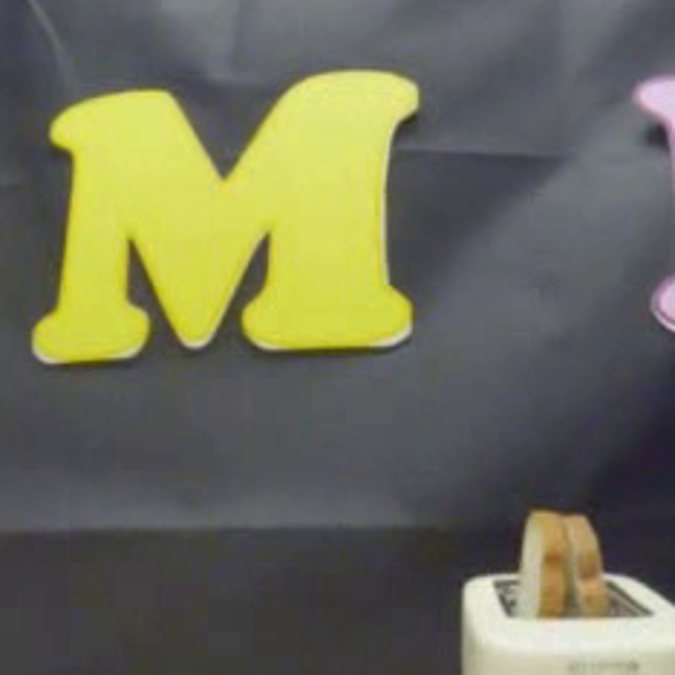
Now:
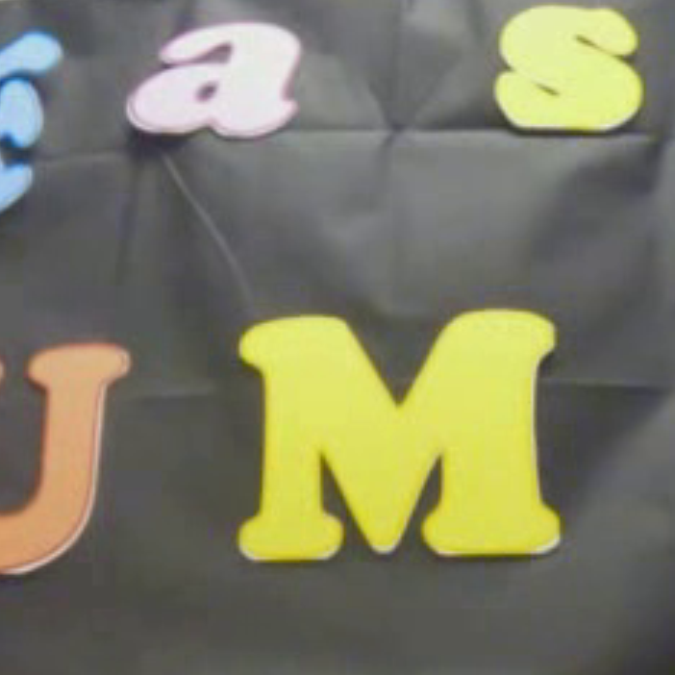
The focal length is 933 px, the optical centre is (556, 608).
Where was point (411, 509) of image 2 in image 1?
[230, 295]
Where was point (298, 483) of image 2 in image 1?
[102, 271]
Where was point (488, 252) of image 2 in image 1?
[349, 17]
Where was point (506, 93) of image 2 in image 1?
out of view
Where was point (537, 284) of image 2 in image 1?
[404, 46]
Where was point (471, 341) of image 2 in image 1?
[315, 105]
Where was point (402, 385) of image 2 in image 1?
[230, 156]
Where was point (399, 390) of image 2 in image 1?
[226, 163]
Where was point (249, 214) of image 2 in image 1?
[84, 0]
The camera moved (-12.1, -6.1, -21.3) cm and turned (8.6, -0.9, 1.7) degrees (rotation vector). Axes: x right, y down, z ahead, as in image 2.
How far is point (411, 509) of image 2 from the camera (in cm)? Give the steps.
Match in image 1: (230, 295)
Lens distortion: too large to triangulate
Depth ≈ 96.7 cm
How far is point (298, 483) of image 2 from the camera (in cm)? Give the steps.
Match in image 1: (102, 271)
Lens distortion: too large to triangulate
Depth ≈ 95.8 cm
